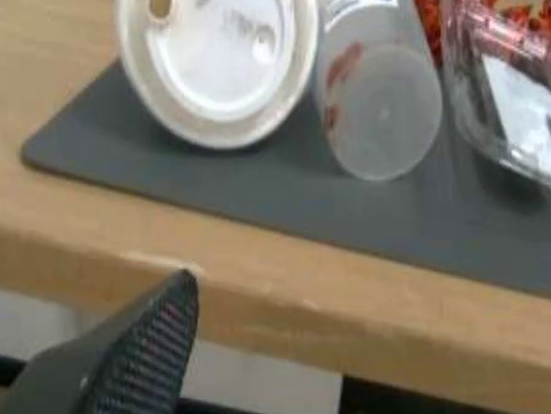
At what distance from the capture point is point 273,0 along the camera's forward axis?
259mm

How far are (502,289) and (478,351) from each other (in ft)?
0.111

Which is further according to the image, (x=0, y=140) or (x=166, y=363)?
(x=0, y=140)

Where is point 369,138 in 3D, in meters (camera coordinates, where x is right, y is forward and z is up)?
(0.043, 0.269, 0.023)

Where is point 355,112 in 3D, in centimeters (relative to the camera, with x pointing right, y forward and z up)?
(3.7, 26.3, 3.1)

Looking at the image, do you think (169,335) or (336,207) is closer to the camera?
(169,335)

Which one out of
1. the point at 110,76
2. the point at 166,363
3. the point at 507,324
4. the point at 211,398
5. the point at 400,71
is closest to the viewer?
the point at 166,363

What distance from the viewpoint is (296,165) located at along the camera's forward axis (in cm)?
27.9

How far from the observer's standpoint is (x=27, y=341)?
3.702 feet

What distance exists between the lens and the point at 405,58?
25.3 centimetres

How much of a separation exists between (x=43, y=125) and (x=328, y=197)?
0.406ft

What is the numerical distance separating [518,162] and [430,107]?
0.142ft

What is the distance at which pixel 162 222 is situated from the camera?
0.239m

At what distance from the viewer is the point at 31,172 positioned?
10.02 inches

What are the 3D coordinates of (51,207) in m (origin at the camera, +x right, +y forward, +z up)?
(-0.079, 0.238, 0.000)

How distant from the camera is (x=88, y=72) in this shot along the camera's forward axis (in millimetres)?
332

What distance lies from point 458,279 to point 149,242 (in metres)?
0.117

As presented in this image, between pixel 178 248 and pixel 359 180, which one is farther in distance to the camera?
pixel 359 180

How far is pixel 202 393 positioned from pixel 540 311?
3.044 feet

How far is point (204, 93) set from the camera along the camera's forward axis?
263 mm

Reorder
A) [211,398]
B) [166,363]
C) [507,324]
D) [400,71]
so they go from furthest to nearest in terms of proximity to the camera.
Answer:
[211,398], [400,71], [507,324], [166,363]

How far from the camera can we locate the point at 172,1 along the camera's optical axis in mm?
252
